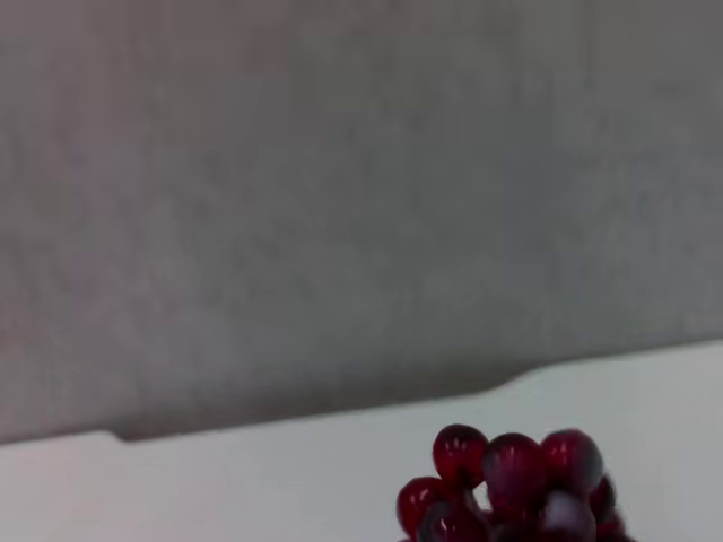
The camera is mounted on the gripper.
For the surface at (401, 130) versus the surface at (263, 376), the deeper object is the surface at (263, 376).
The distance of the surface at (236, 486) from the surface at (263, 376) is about 106 mm.
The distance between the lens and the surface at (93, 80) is 483 mm.
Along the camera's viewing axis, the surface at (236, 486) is 477 mm out.
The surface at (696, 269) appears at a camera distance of 448 mm.
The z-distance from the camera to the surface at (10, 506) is 557 mm.
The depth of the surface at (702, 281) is 451 mm.
